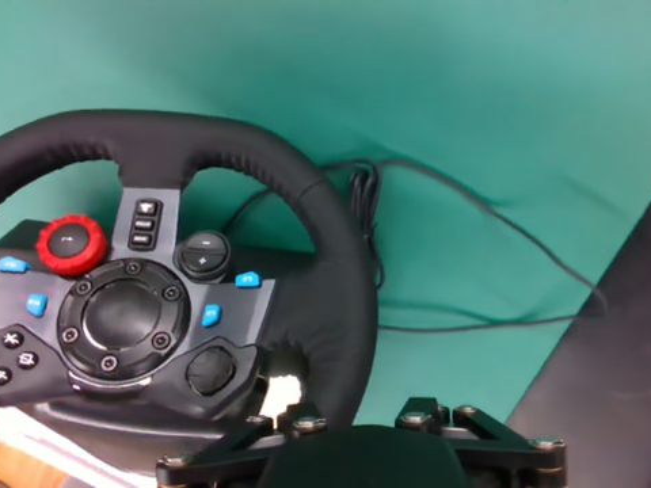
the spot at (369, 321)-the spot at (460, 130) closer to camera	the spot at (369, 321)
est. distance the spot at (200, 277) to the steering wheel at (322, 271)	7.0 centimeters
lens-to-steering wheel at (322, 271) distance	33.7 centimeters
